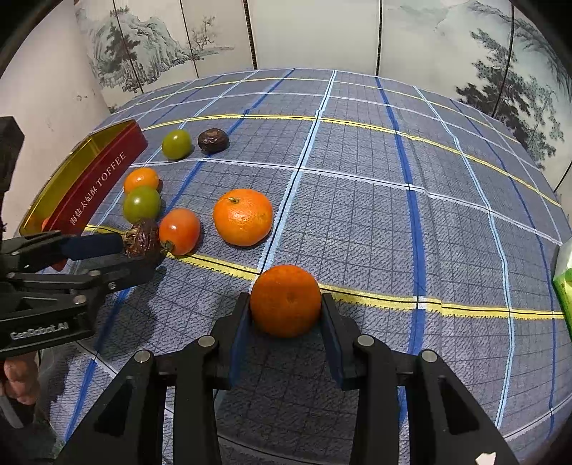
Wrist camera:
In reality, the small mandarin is 36 mm wide.
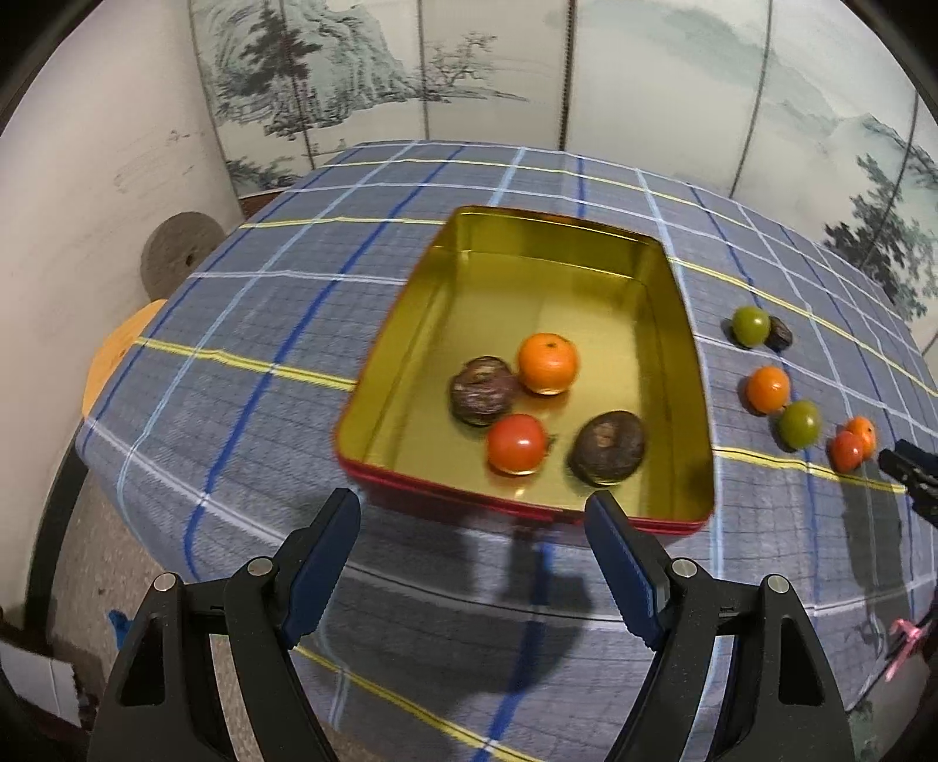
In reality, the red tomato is 31 mm wide.
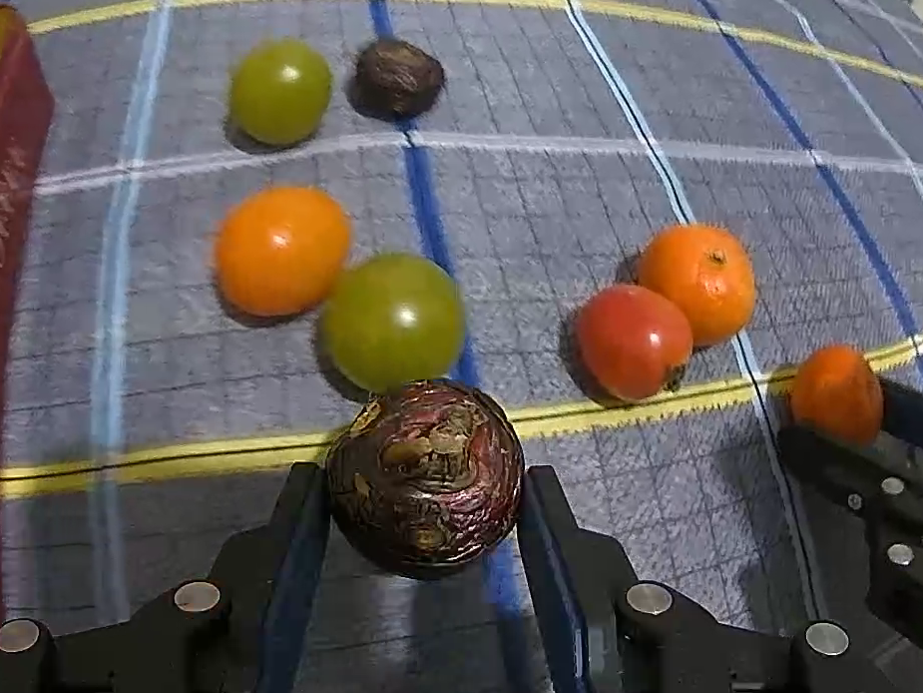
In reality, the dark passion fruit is 39 mm wide.
